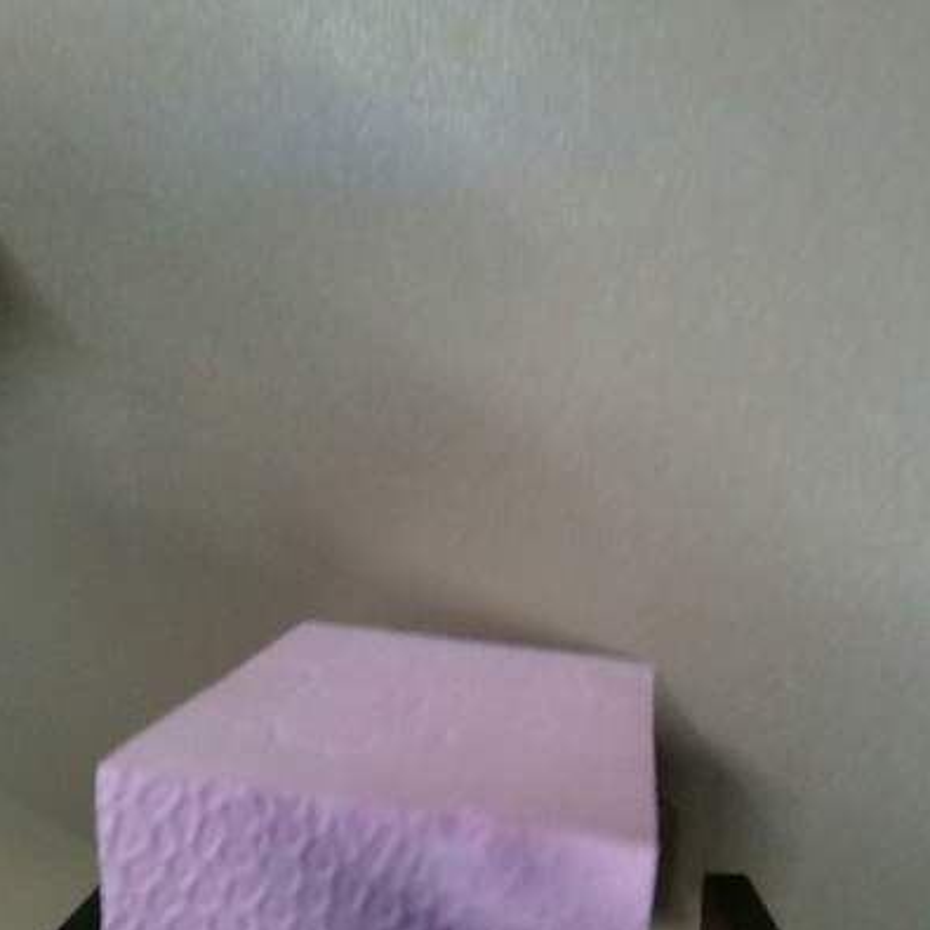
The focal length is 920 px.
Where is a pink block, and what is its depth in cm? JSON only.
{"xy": [377, 853], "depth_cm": 9.2}
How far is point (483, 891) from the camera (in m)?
0.09
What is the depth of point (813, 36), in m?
0.13
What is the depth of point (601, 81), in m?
0.13
